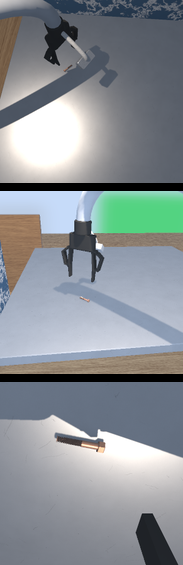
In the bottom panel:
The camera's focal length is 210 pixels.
How much further from the lens than the bolt at (83,443) is pixel (117,554)?
About 12.1 cm

Pixel (89,407) and the bolt at (83,443): distance?
About 3.0 cm

From this vantage point, how far off is pixel (153,503)?
About 24.4 cm

farther from camera: pixel (9,521) than pixel (89,407)? (Y/N)
Y

What distance separates pixel (131,429) from the camera?
About 18.6 cm

distance camera pixel (131,480)
About 22.1 cm

Quick one: depth of pixel (94,558)?
About 30.8 cm

